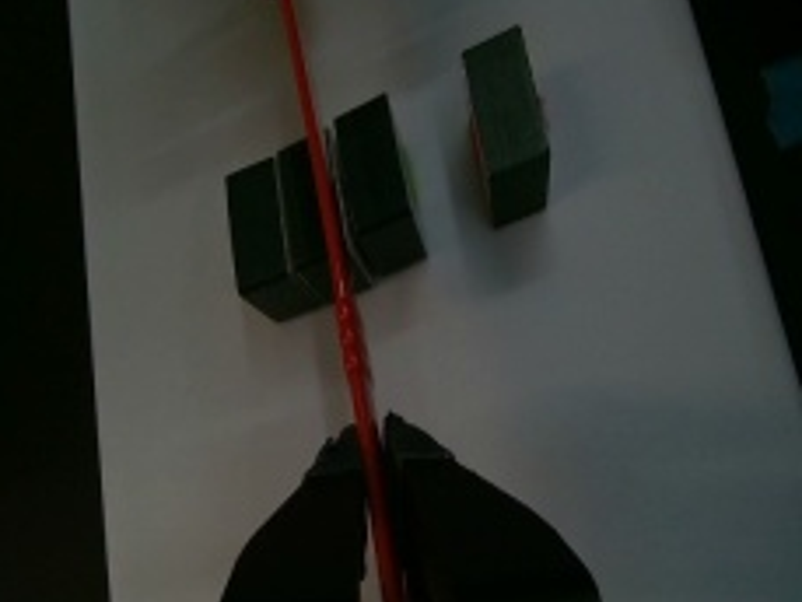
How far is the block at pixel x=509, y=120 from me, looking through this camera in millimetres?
Approximately 177 millimeters.
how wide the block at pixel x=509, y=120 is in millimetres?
I'd put it at 21 millimeters.
